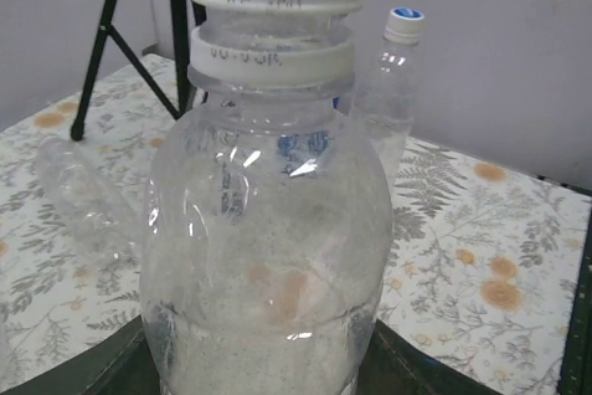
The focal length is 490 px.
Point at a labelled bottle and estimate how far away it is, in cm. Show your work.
Position in the image: (101, 221)
Edges: (61, 218), (116, 186)
Apparent span = sqrt((116 - 61)^2 + (218 - 186)^2) = 64 px
Actual span: about 7.1 cm
Depth = focal length * actual span / apparent span = 490 * 7.1 / 64 = 54.4 cm
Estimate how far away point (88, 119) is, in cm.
67.0
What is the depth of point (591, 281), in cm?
49.6
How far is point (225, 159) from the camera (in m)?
0.09
